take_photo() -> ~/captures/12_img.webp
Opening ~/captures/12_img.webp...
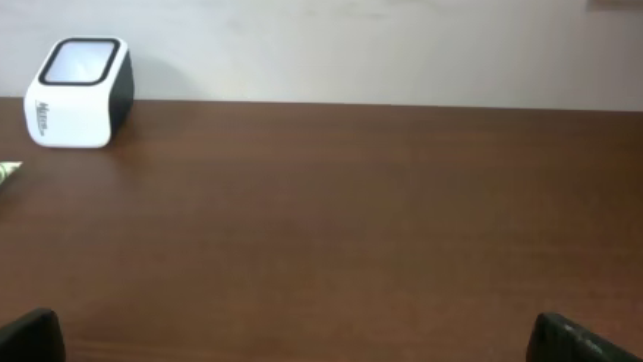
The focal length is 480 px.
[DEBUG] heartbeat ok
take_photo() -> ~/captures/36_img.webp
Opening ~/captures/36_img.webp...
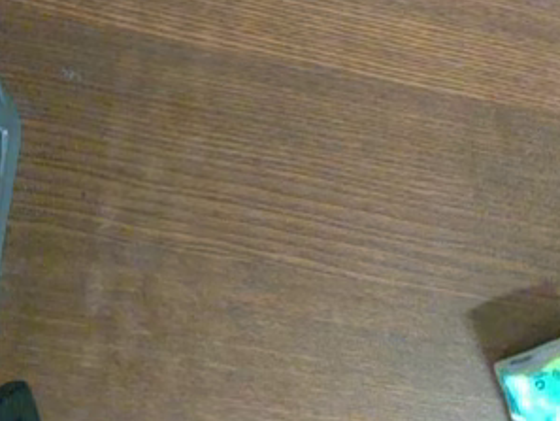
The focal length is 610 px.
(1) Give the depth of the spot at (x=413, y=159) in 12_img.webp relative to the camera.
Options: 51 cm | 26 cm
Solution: 51 cm
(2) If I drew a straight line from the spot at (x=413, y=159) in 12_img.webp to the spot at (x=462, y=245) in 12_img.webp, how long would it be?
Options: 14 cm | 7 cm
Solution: 14 cm
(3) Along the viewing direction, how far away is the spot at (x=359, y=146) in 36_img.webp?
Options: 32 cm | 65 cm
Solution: 32 cm
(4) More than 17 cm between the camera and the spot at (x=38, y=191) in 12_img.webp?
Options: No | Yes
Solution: Yes
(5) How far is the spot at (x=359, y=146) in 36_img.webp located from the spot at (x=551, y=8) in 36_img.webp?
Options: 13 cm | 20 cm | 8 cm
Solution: 13 cm
